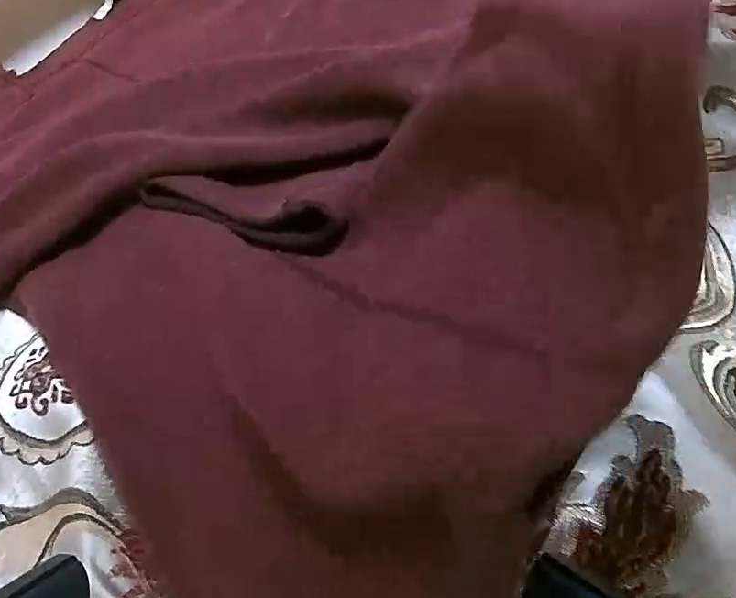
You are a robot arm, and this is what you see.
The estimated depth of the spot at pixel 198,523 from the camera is 6.8in.
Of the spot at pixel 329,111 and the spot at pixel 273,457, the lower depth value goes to the spot at pixel 273,457.
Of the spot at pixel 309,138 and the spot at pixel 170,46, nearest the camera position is the spot at pixel 309,138.
